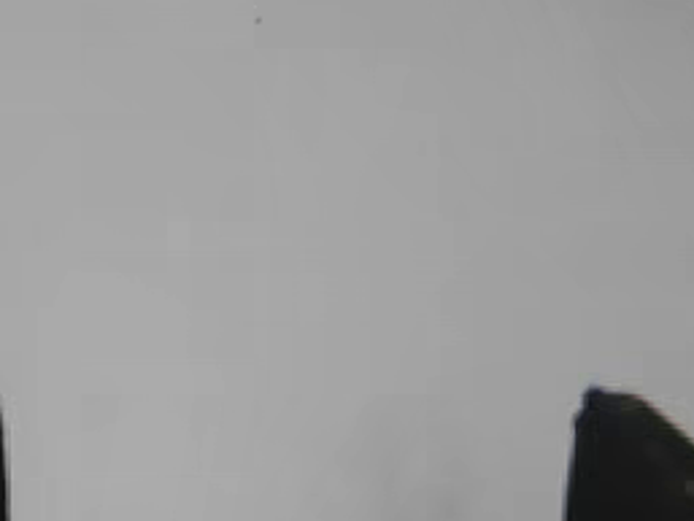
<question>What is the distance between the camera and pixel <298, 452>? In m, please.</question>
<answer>0.353 m</answer>
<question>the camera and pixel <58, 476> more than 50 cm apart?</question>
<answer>No</answer>
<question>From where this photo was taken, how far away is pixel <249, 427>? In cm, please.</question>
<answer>35.5 cm</answer>
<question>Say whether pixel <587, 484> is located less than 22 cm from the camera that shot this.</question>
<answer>Yes</answer>
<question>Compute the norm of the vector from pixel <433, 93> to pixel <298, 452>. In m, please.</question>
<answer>0.119 m</answer>
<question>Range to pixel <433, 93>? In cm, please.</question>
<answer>40.4 cm</answer>
